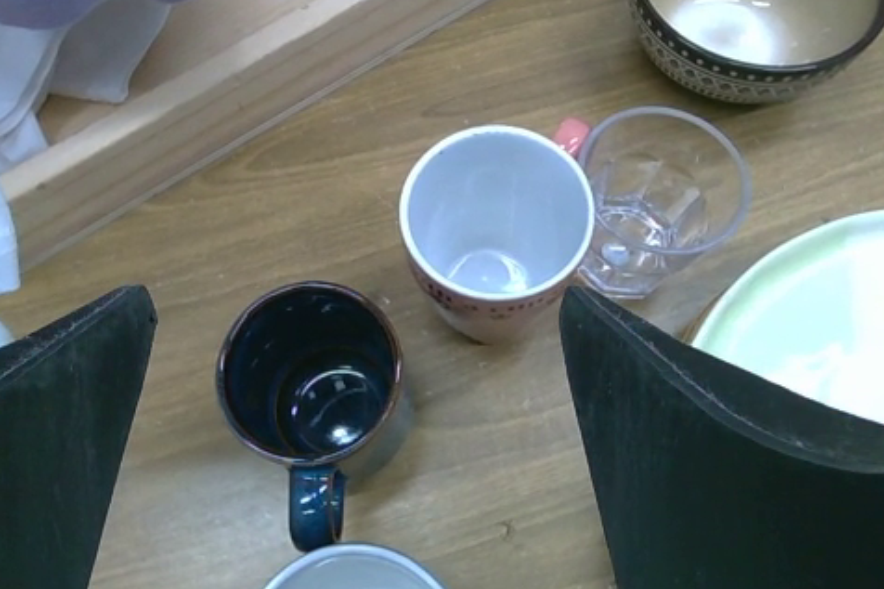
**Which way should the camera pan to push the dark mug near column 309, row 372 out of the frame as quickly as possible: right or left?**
right

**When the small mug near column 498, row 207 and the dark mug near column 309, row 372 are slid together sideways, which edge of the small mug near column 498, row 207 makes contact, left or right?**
left

